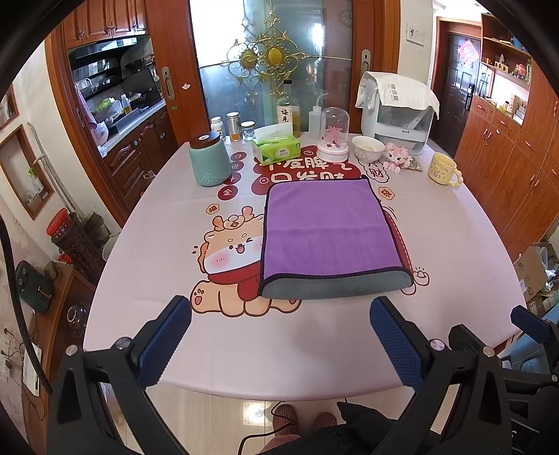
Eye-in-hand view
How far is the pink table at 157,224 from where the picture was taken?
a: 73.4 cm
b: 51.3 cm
b
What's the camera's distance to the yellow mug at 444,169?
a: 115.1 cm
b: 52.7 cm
b
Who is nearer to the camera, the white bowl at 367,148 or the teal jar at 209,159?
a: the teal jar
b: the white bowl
a
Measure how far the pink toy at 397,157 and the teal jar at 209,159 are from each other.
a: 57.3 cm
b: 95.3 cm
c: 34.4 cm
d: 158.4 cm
a
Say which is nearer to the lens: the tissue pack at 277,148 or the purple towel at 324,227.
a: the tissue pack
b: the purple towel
b
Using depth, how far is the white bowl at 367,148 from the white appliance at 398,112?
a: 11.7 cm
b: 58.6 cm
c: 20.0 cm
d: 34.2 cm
c
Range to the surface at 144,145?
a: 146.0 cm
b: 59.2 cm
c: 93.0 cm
a
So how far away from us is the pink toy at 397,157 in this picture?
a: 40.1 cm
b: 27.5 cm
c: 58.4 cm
c
